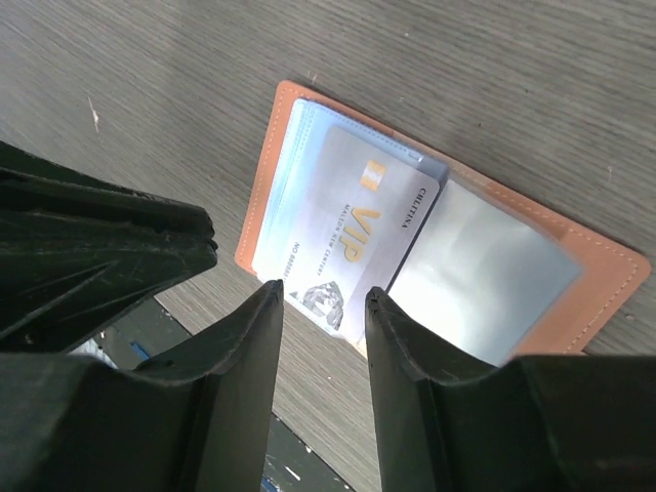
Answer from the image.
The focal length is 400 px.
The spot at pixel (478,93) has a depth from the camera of 145 mm.
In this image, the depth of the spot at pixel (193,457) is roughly 60 mm.
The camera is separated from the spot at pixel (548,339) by 150 mm.
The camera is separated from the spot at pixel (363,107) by 170 mm.
